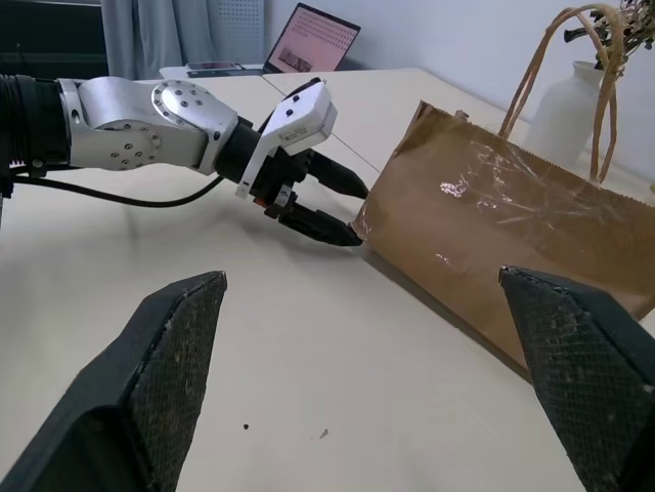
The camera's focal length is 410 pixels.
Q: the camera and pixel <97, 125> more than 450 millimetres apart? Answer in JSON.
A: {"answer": false}
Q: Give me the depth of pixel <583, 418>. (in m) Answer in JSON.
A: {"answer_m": 0.071}
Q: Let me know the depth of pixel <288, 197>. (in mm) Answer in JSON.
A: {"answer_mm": 326}
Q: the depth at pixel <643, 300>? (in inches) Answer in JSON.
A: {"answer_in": 9.4}
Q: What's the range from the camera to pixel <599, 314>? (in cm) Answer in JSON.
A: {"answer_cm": 7.1}
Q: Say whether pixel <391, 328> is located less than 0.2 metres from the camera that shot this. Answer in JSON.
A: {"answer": false}
